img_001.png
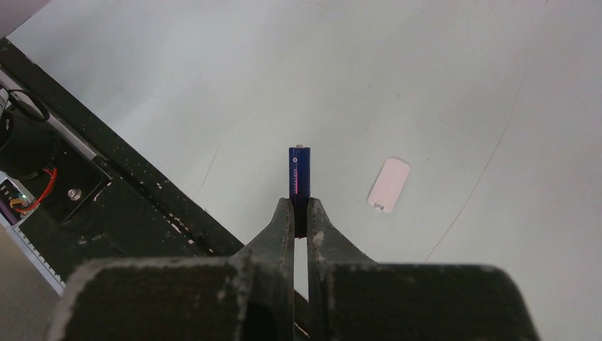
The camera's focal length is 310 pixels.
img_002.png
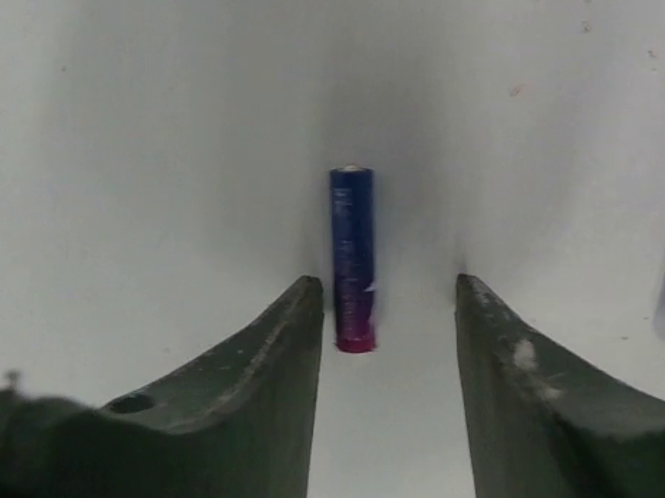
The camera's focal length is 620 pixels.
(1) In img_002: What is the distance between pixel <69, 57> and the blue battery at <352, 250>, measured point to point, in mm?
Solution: 80
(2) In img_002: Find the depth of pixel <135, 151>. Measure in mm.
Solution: 151
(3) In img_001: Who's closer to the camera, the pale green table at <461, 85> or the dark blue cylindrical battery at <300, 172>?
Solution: dark blue cylindrical battery
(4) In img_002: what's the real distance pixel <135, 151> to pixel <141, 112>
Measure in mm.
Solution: 9
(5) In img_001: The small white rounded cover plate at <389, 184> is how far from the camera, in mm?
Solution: 322
